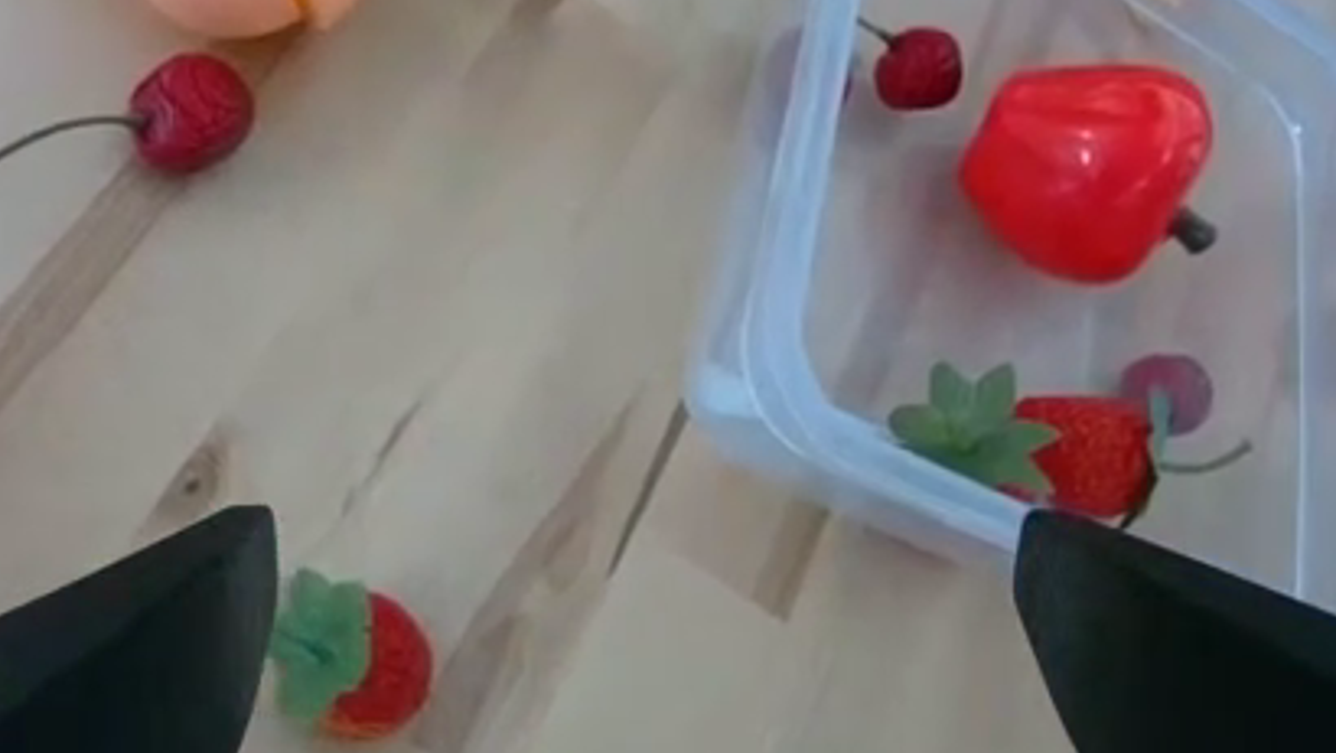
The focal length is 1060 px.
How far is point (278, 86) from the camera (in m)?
0.23
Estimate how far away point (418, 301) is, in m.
0.23
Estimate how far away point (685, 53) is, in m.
0.28
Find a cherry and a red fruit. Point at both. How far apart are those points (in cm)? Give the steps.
Cherry: pixel (917, 66), depth ≈ 28.1 cm
Red fruit: pixel (1083, 161), depth ≈ 26.2 cm
Offset in the image plane ≈ 4.6 cm
Depth offset = 28.1 - 26.2 = 1.9 cm
Total distance = √(offset in the image plane² + depth offset²) = √(4.6² + 1.9²) = 5.0 cm
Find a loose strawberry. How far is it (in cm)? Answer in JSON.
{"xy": [360, 660], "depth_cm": 18.5}
